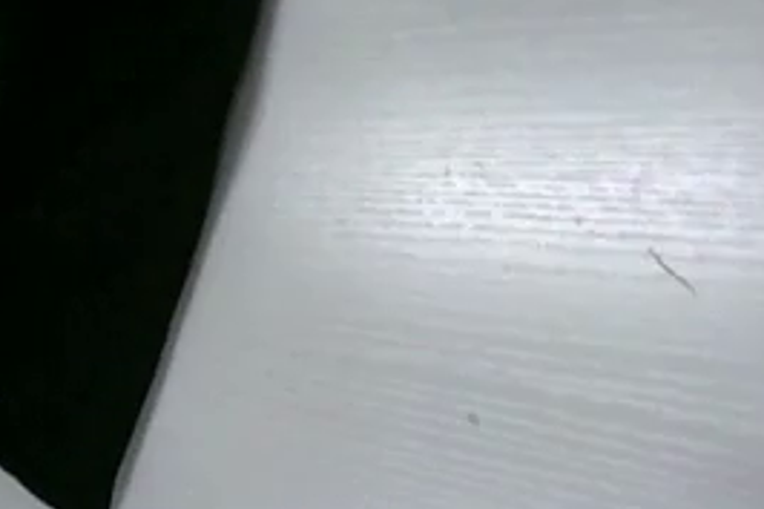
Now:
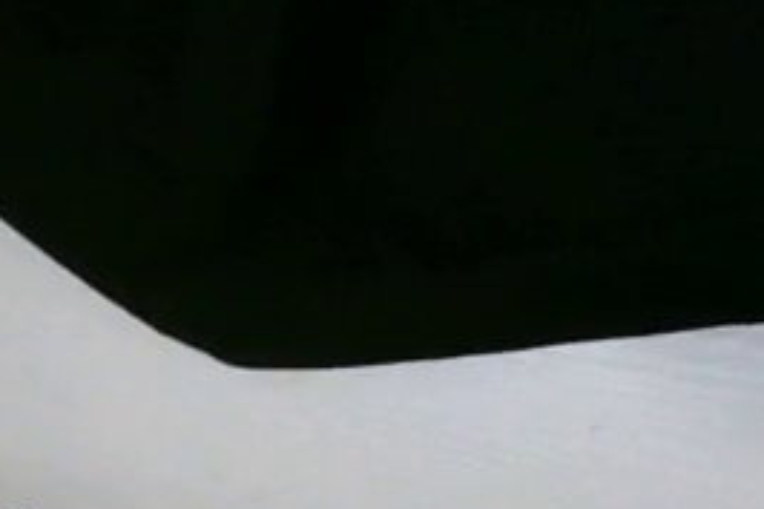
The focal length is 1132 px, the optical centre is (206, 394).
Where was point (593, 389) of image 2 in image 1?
out of view
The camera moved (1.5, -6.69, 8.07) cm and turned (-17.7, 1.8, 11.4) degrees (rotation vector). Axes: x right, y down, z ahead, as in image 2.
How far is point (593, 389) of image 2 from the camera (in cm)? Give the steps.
In image 1: out of view, so can't triangulate
Depth by eye ≈ 24.5 cm
